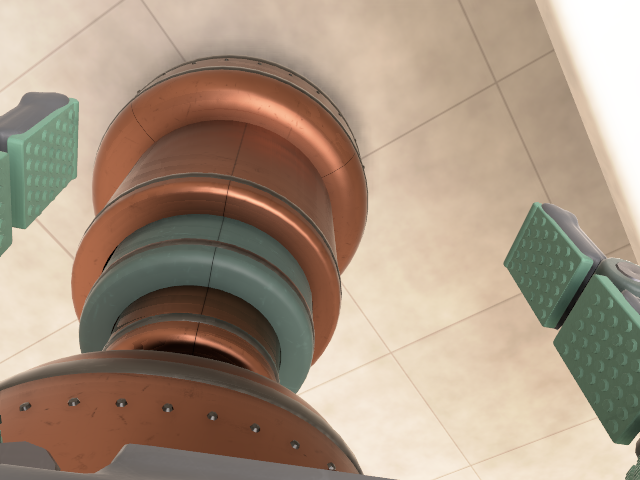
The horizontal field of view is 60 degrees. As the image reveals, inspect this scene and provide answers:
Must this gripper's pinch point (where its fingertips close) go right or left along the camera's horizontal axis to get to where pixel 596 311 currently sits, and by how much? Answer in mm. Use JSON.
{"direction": "right", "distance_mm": 71}

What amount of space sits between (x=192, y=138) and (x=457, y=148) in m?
0.575

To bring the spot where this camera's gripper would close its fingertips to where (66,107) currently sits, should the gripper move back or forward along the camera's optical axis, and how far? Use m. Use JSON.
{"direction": "back", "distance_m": 0.023}

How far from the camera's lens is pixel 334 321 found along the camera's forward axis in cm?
79.3

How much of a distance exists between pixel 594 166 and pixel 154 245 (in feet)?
3.125

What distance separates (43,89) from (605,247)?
4.133 feet

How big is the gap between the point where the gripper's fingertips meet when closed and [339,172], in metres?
0.808

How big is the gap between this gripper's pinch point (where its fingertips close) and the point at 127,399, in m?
0.259

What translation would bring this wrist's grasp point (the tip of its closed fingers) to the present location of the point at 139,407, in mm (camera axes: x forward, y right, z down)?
(186, -114, 124)

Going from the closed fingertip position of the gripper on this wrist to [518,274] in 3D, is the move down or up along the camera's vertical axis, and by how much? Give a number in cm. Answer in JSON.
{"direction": "down", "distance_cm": 2.7}

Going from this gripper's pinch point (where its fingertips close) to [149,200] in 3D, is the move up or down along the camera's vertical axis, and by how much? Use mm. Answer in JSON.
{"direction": "up", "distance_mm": 34}

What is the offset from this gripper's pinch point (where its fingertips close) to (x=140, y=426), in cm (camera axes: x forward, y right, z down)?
(16.9, -10.8, 13.1)

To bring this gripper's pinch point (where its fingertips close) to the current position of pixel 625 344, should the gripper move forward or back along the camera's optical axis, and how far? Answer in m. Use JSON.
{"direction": "back", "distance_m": 0.046}

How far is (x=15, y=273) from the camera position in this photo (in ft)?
4.281

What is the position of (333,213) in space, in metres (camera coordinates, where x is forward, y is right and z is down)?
(1.005, 0.025, -0.048)

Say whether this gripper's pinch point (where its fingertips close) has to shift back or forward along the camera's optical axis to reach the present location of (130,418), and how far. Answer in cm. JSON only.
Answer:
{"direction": "forward", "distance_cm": 17.4}

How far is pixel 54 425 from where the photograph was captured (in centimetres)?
33.2

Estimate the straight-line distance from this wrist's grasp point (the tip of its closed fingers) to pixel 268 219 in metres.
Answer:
0.541

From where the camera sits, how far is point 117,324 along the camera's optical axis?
63.8 cm

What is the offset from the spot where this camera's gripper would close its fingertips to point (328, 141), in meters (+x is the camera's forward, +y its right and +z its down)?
(0.776, 0.017, -0.154)
